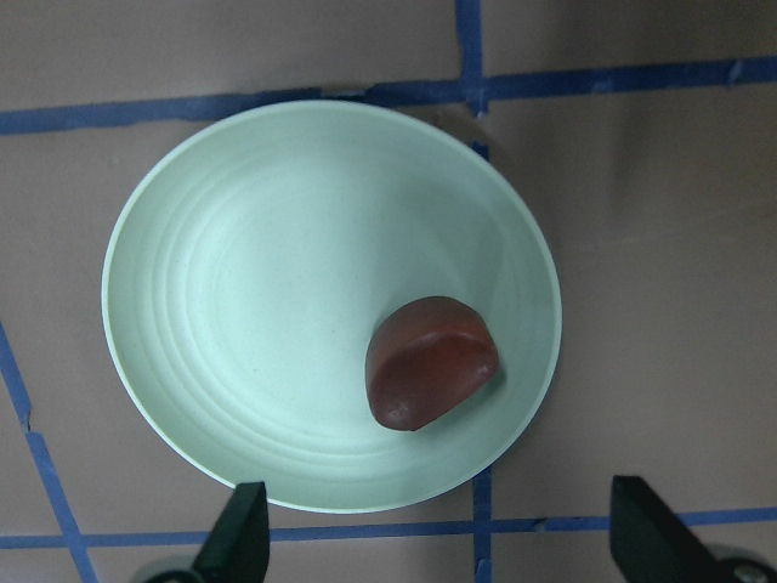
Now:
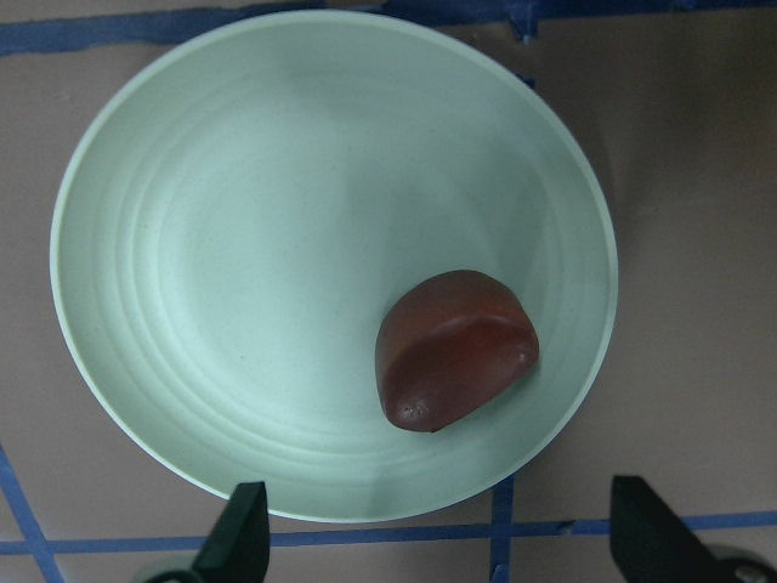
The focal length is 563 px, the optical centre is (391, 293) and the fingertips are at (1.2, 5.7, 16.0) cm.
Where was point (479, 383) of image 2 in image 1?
[450, 389]
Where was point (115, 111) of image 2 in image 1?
[159, 174]
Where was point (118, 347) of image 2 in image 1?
[152, 361]
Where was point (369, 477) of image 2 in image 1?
[363, 474]
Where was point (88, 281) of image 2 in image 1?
[130, 306]
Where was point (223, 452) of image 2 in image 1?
[238, 452]
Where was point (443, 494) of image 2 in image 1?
[426, 489]
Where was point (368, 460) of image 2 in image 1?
[361, 459]
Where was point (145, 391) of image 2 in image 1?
[173, 398]
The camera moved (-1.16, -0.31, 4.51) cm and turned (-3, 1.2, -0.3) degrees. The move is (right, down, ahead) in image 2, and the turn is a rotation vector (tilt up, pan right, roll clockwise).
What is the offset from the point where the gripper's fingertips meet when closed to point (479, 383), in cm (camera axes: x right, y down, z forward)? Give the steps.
Match in image 1: (450, 389)
Lens distortion: small
With the camera's turn undone = (450, 389) rotated by (3, -1.2, 0.3) degrees = (437, 359)
Parallax in x = 437 − 479 = -42 px
Pixels from centre = 437 − 391 = 46 px
Depth = (focal length × move right − pixels from centre × move ahead) ÷ parallax = (563 × (-1.16) − 46 × 4.51) ÷ (-42) = (-653.08 − 207.46) ÷ (-42) = -860.54 ÷ (-42) = 20.5 cm
Right of the camera = (x − centre x) × depth ÷ focal length = (479 − 391) × 20.5 ÷ 563 = 3.2 cm
Down from the camera = (y − centre y) × depth ÷ focal length = (383 − 293) × 20.5 ÷ 563 = 3.3 cm
Offset = (right, down, depth) − fingertips = (3.2, 3.3, 20.5) − (1.2, 5.7, 16.0) = (2.0, -2.4, 4.5) cm
Between the fingers? no
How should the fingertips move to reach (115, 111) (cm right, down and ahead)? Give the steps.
Match in image 1: (159, 174)
Lens distortion: small, but the parallax is too slight for a reliable depth
Depth ≈ 17.1 cm
Right of the camera = (x − centre x) × depth ÷ focal length = (115 − 391) × 17.1 ÷ 563 = -8.4 cm
Down from the camera = (y − centre y) × depth ÷ focal length = (111 − 293) × 17.1 ÷ 563 = -5.5 cm
Offset = (right, down, depth) − fingertips = (-8.4, -5.5, 17.1) − (1.2, 5.7, 16.0) = (-9.6, -11.2, 1.1) cm
Between the fingers? no
